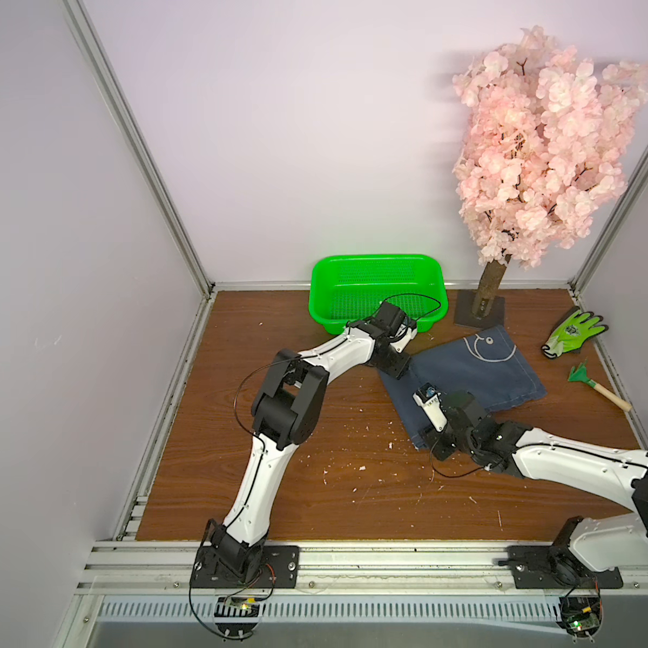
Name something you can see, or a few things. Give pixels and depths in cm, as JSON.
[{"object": "pink artificial blossom tree", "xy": [543, 133], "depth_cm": 66.9}, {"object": "green work glove", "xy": [575, 329], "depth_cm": 109.7}]
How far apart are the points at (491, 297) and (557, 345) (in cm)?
21.9
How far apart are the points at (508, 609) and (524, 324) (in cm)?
69.1
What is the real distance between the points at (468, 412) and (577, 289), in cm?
80.1
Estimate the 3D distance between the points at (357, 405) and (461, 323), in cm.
40.0
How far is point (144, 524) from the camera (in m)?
0.817
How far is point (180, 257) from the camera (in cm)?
113.2
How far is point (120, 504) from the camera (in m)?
0.877
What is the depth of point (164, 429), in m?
0.965
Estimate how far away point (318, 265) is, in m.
1.176
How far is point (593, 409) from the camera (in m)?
0.977
